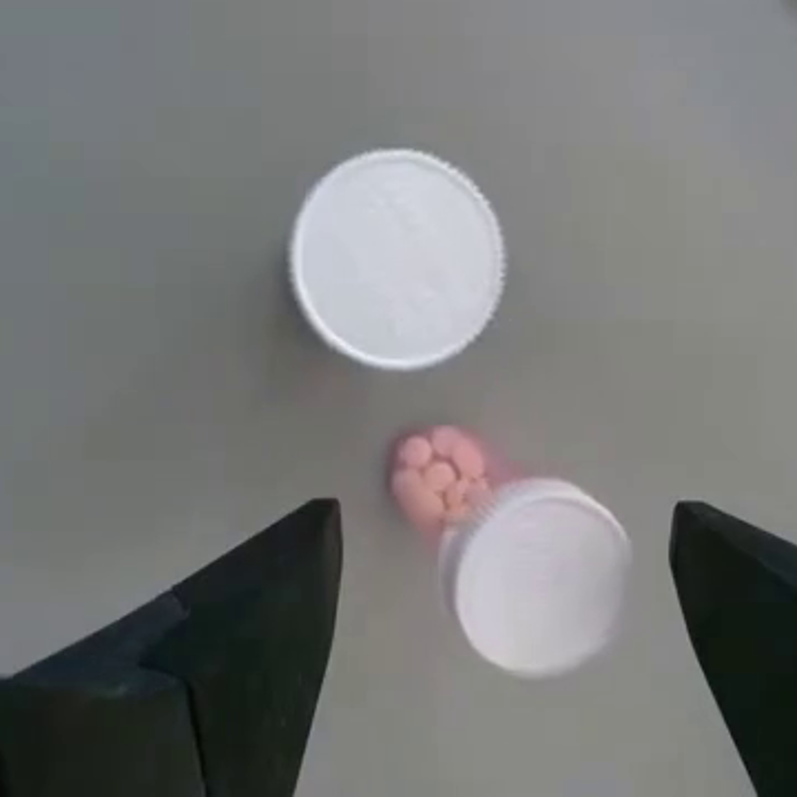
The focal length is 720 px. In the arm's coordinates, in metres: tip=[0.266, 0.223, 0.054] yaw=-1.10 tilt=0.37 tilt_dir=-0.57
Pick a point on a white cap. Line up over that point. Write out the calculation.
White cap: at (397, 235)
Spot straight below the gripper: (510, 530)
Gap right in the picture ≈ -0.021 m
Gap up in the picture ≈ 0.043 m
Picture right, in the arm's axes = (cos(yaw), sin(yaw)) = (cos(-1.10), sin(-1.10)) = (0.454, -0.891)
Picture up, in the arm's axes = (-sin(yaw), cos(yaw)) = (0.891, 0.454)
Move = gap right × picture right + gap up × picture up = -0.021 × (0.454, -0.891) + 0.043 × (0.891, 0.454) = (0.029, 0.038) m
Target = tip + move = (0.266, 0.223) + (0.029, 0.038) = (0.295, 0.261) m
Length of the move = √(0.029² + 0.038²) = 0.048 m
Lined up before moving (within 0.02 m)? 0.048 ≥ 0.02, so no
